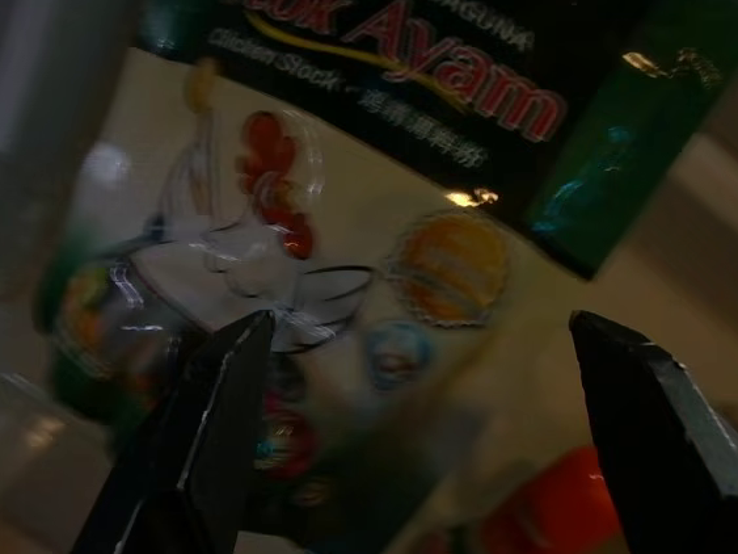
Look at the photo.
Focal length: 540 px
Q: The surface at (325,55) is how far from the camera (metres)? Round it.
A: The surface at (325,55) sits about 0.12 m away.
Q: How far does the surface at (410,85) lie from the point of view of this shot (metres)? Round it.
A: About 0.11 m from the camera.
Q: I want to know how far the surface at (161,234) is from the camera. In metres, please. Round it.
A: About 0.13 m from the camera.
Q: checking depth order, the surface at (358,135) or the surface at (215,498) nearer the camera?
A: It's the surface at (215,498).
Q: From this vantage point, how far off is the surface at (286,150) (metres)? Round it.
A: It's roughly 0.12 m from the lens.
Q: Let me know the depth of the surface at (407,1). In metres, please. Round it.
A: The depth is 0.11 m.
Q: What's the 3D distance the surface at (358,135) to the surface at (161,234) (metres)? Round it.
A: Roughly 0.05 m in a straight line.
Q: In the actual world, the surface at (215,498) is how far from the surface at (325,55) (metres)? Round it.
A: 0.09 m
